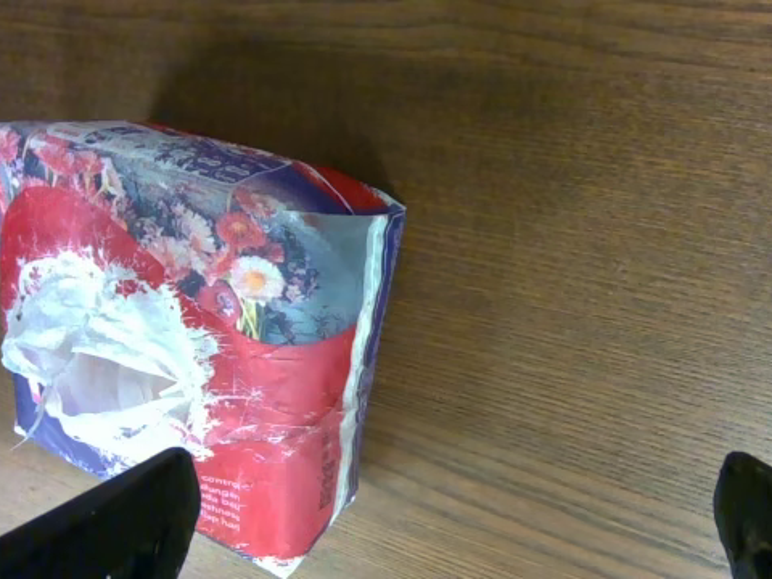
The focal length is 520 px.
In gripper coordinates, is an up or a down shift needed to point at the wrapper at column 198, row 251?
up
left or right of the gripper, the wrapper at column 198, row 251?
left
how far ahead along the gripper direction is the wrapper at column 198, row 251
5.7 cm
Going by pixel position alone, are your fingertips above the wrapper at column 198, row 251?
no
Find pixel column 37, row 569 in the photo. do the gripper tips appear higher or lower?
higher
